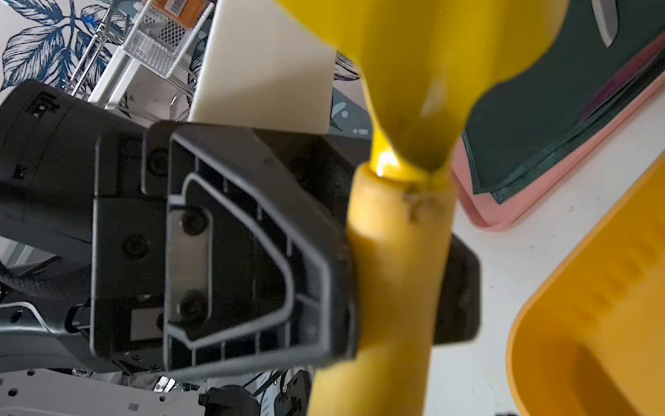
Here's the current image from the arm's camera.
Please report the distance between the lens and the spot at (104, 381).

Roughly 0.38 metres.

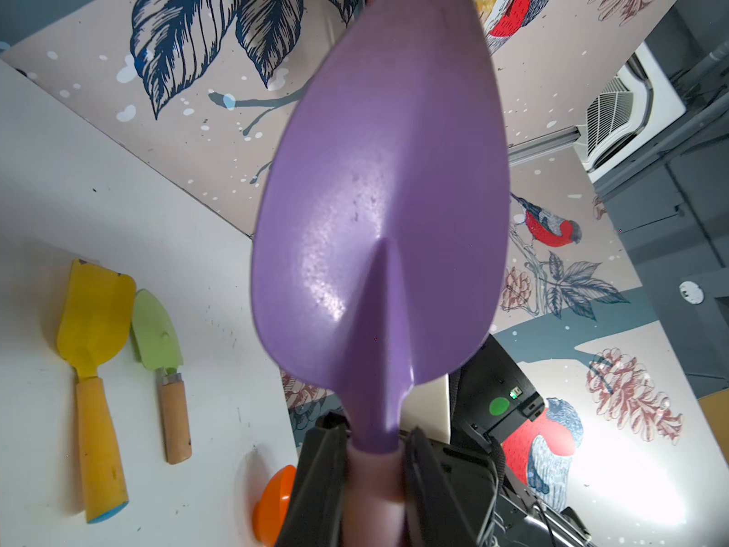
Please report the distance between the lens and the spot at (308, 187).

Roughly 0.06 metres.

